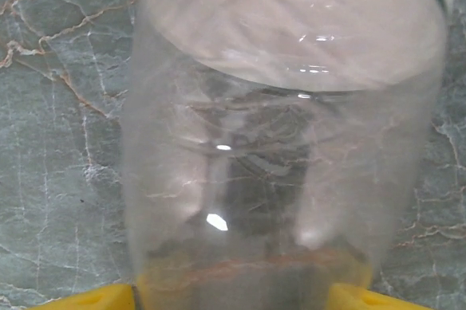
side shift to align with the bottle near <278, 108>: 1.6 cm right
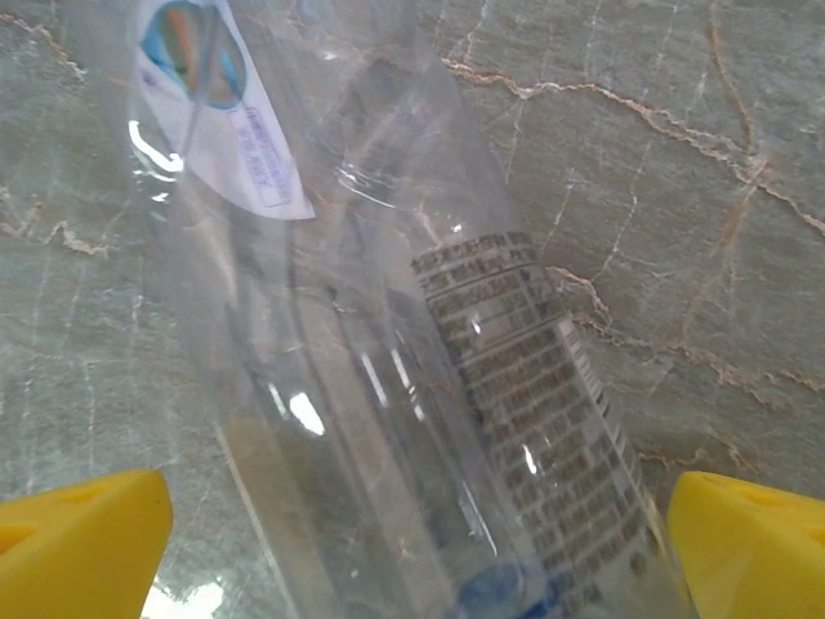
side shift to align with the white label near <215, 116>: 4.9 cm left
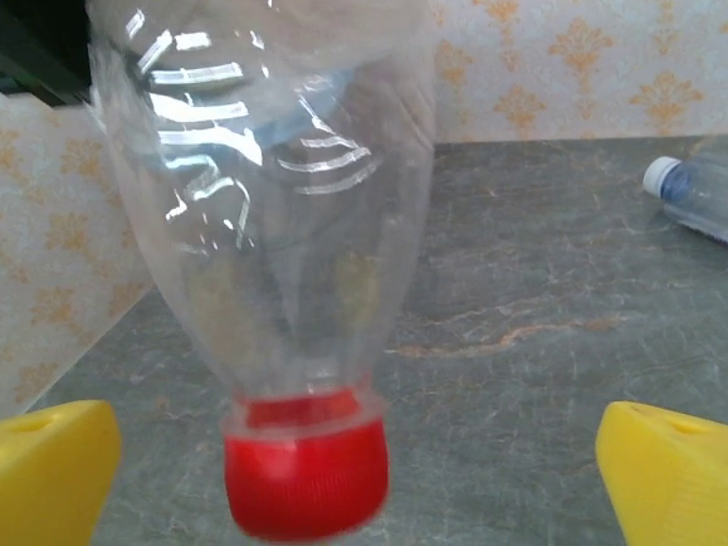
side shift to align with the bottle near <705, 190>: 28.8 cm right
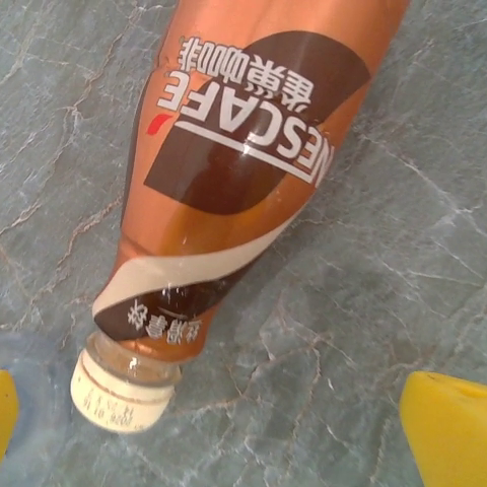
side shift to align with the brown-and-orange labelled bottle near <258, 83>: 1.1 cm right
